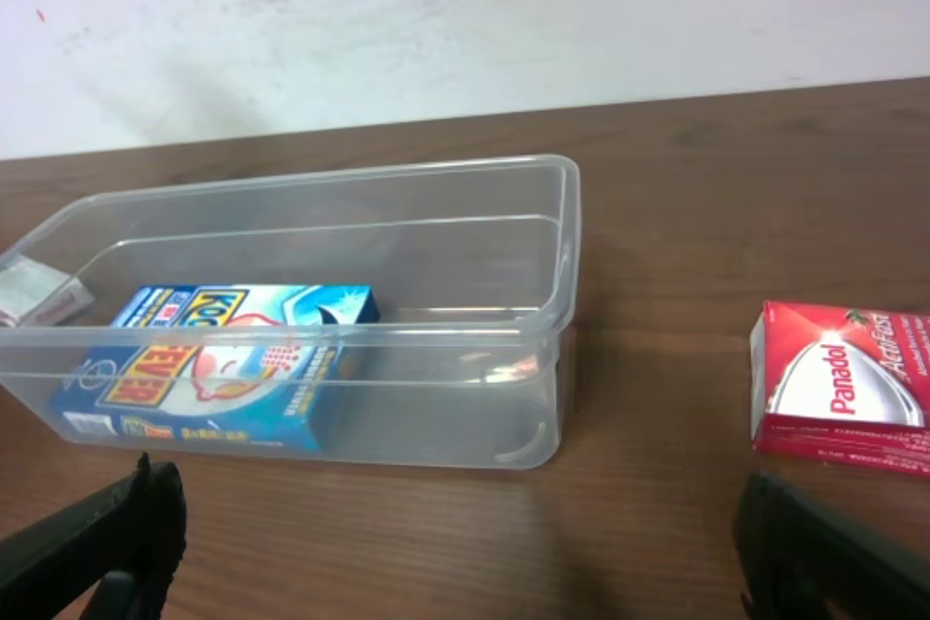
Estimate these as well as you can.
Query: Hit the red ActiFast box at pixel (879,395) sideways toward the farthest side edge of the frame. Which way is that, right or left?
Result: left
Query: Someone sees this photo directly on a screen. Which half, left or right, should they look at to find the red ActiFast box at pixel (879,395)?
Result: right
